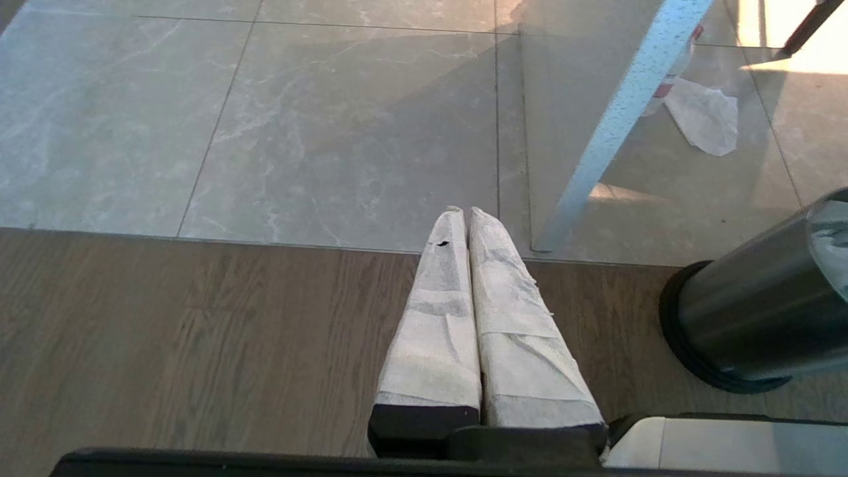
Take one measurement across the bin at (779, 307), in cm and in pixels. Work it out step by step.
True span ≈ 18.5 cm
Endpoints: (746, 243), (811, 370)
Span in the image = √((811 − 746)² + (370 − 243)²) = 143 px
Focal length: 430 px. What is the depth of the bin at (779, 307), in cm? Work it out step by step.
Depth = focal length × true span ÷ span in the image = 430 × 18.5 ÷ 143 = 55.6 cm
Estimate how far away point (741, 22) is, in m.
1.092
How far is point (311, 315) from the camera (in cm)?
74.6
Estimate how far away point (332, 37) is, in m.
1.059
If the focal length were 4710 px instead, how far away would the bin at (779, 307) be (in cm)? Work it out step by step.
Depth = focal length × true span ÷ span in the image = 4710 × 18.5 ÷ 143 = 609.3 cm
